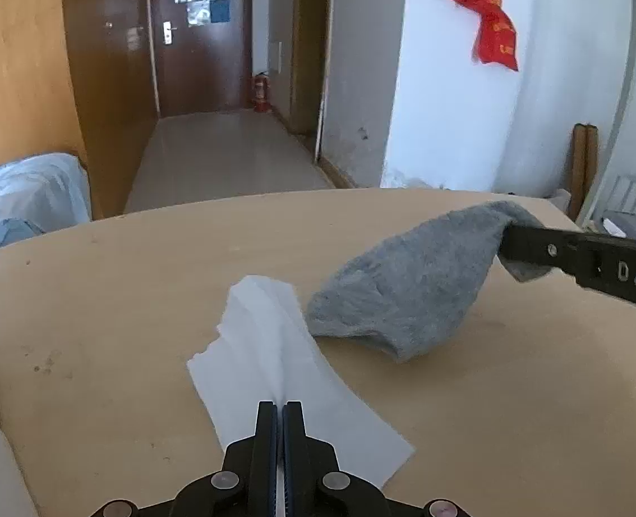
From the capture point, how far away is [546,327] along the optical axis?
22.8 centimetres

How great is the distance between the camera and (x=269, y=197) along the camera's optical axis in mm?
323

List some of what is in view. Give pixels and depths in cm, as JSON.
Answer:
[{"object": "grey sock", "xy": [409, 287], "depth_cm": 16.5}, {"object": "wooden table", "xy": [106, 297], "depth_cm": 20.6}, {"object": "white tissue sheet", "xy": [270, 337], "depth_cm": 13.7}]

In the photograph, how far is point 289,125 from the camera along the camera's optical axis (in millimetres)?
2841

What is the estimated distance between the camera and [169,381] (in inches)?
6.36

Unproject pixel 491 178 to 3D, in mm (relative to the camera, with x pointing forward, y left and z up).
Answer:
(1710, -957, 476)

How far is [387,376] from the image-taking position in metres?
0.180

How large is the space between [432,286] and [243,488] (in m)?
0.131

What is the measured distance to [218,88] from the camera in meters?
3.284

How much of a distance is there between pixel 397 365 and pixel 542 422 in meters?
0.104

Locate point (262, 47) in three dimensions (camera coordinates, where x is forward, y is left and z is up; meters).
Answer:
(3.148, 0.501, 2.267)

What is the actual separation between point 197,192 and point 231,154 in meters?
0.632

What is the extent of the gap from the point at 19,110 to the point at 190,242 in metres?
1.377

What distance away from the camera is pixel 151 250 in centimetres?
24.9

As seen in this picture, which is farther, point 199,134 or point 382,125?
point 199,134

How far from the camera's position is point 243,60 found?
318.2 cm

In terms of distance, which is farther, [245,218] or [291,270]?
[245,218]

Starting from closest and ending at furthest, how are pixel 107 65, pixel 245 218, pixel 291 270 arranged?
1. pixel 291 270
2. pixel 245 218
3. pixel 107 65
